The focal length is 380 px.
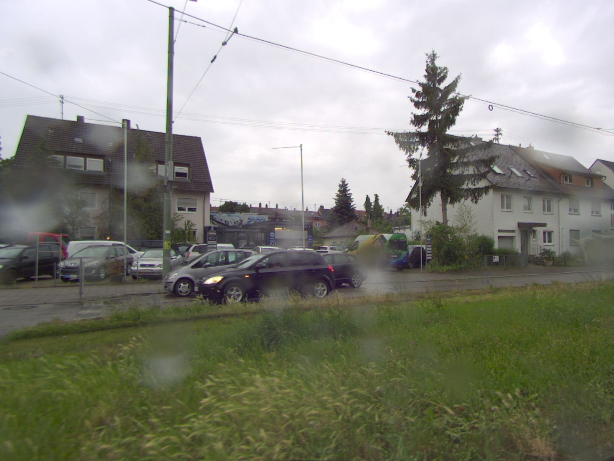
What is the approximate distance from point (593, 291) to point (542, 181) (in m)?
31.0

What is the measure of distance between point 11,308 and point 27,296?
2.36 meters

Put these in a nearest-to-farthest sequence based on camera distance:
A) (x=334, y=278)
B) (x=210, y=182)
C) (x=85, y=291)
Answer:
(x=334, y=278), (x=85, y=291), (x=210, y=182)

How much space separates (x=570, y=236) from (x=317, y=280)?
117 ft

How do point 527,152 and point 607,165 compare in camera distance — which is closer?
point 527,152

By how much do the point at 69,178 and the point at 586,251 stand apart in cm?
4398

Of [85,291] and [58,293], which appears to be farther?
[85,291]

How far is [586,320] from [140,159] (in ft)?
112

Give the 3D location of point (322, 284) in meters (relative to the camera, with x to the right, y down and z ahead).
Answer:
(0.46, 1.57, 11.46)

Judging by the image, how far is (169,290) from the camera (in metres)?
13.4

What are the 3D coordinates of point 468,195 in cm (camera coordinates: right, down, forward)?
(1432, -299, 3345)

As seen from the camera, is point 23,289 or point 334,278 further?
point 23,289

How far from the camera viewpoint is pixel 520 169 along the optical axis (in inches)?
1402

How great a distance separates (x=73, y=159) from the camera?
33.2 m

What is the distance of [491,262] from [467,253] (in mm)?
2273

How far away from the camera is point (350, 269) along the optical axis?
1599 cm

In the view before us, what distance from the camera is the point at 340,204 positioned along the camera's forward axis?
206 ft

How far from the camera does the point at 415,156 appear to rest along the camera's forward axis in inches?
1095

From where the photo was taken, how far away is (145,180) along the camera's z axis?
31936mm

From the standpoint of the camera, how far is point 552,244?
116 ft

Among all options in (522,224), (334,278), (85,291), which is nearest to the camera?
(334,278)

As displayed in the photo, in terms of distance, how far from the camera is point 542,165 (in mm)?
38191

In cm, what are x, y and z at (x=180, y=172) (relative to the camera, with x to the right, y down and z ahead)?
(-1372, -600, 4110)
